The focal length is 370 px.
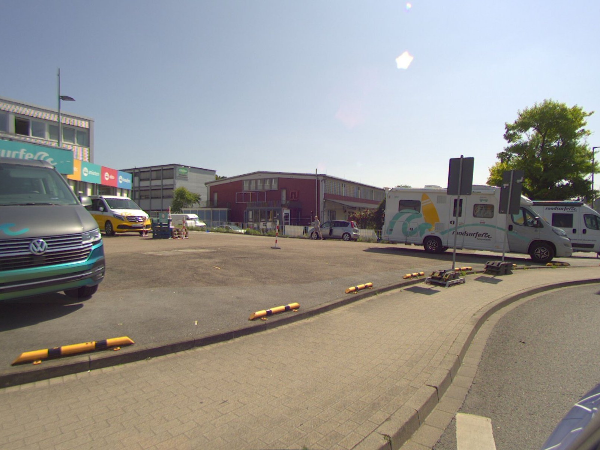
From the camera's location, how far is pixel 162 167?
66259mm

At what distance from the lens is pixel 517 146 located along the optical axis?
37.3 m

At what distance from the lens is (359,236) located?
28176 millimetres

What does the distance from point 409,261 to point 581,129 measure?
133 ft

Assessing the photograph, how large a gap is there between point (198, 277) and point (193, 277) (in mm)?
90

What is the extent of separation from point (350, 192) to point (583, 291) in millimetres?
49005

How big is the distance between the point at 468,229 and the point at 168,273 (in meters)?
12.2

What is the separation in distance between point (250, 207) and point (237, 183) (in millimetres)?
8810

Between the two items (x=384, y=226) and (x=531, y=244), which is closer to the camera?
(x=531, y=244)

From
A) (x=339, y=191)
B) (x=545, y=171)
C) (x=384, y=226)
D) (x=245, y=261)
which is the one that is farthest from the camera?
(x=339, y=191)

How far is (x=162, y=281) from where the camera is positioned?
253 inches

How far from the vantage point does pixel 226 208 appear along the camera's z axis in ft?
179

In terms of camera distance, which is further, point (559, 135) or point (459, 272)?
point (559, 135)

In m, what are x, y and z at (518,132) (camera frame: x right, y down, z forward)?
(22.32, -9.15, 38.85)

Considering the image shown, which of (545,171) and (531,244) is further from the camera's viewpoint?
(545,171)

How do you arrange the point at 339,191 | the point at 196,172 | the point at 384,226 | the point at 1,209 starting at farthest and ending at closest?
the point at 196,172 > the point at 339,191 > the point at 384,226 > the point at 1,209

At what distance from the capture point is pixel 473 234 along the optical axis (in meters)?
14.9

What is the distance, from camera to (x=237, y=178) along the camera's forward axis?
57.3m

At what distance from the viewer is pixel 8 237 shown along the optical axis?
4.01 m

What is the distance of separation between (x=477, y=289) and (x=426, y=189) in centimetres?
805

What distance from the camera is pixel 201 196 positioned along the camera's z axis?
7044cm

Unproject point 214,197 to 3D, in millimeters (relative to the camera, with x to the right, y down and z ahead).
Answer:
(-14007, -4251, 60116)

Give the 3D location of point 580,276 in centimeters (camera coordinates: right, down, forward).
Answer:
(782, 138, 1067)
